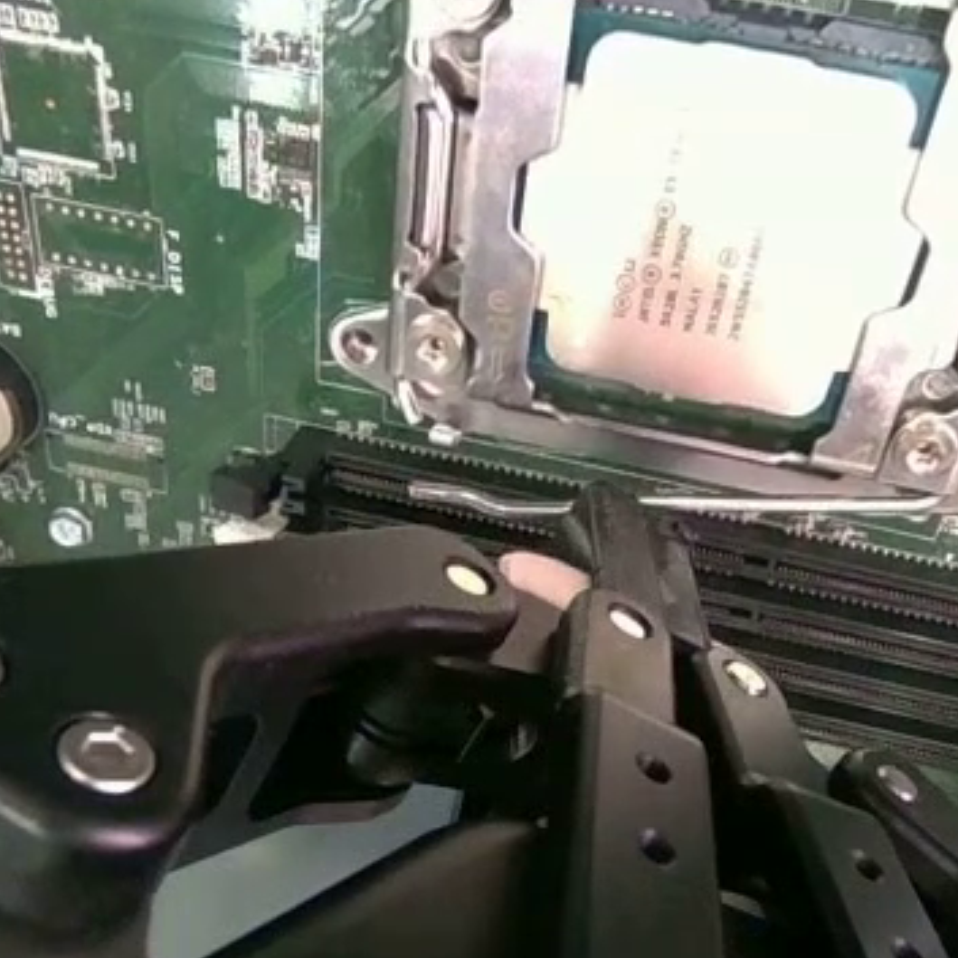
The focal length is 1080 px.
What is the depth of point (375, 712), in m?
0.106
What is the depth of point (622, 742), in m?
0.093
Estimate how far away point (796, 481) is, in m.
0.159
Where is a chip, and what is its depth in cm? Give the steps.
Location: (720, 245)
Edges: (528, 189), (915, 260)
Size in pixels = sqrt((915 - 528)^2 + (260 - 189)^2) = 393 px
Physical size ≈ 4.9 cm
Distance from the camera = focal length * physical size / size in pixels = 1080 * 4.9 / 393 = 13.5 cm
